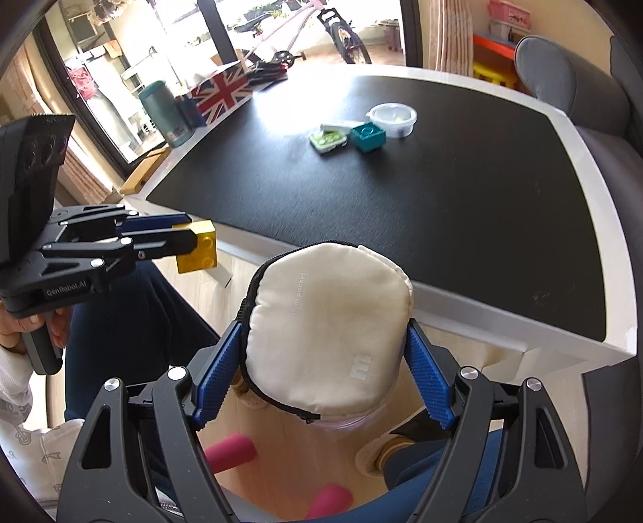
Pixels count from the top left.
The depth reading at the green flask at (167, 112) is 36 cm.
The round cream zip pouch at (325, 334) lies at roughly 10 cm from the camera.
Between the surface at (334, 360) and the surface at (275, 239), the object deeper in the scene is the surface at (275, 239).
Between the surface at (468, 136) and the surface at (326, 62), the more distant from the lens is the surface at (326, 62).
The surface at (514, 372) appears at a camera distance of 31 cm.
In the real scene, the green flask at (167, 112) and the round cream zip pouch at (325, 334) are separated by 52 cm, point to point.
